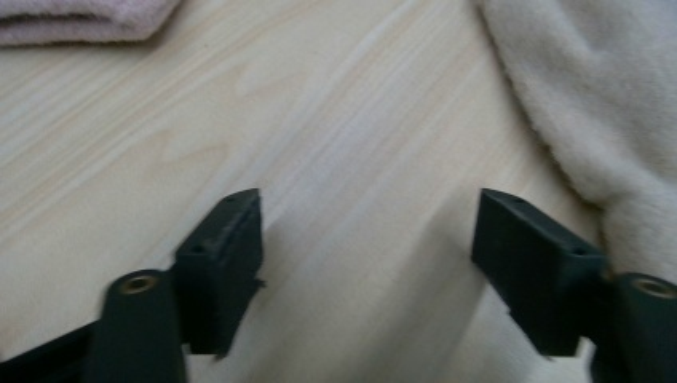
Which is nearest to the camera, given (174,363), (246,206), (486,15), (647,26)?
(174,363)

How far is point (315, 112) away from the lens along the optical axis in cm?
12.8

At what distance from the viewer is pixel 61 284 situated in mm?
104

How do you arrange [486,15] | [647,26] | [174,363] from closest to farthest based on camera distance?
[174,363], [647,26], [486,15]

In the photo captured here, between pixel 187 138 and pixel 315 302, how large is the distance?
0.074 metres

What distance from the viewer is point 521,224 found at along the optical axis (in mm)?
74

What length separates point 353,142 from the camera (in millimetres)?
123

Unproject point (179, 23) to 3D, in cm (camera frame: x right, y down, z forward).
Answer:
(-6.8, -7.2, 14.6)

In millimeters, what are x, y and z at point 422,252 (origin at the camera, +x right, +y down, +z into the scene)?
(26, 19, 108)

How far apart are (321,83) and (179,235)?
0.075m

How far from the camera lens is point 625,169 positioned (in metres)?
0.103

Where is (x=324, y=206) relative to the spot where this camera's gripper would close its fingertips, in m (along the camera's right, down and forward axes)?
(-0.014, -0.003, 0.000)

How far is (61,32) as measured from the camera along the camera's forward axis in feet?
0.428

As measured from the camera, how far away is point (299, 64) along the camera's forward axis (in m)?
0.137

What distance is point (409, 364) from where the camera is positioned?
0.096 metres

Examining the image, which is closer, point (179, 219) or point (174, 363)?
point (174, 363)

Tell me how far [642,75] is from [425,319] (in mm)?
99

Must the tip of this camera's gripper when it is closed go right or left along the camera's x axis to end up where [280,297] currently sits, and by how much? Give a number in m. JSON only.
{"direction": "left", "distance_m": 0.027}

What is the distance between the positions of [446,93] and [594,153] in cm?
5.2

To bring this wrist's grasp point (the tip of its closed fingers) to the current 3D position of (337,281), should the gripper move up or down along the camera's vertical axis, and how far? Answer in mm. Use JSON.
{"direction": "down", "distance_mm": 20}

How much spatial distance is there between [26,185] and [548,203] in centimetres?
17.6

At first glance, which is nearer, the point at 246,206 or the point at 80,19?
the point at 246,206

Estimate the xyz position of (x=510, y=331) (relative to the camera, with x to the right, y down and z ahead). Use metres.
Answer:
(0.049, 0.040, 0.099)

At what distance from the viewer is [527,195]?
11.5cm

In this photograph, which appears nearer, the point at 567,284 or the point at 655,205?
the point at 567,284

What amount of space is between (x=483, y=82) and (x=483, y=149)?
0.030 meters

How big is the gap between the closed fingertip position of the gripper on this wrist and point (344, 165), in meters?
0.019
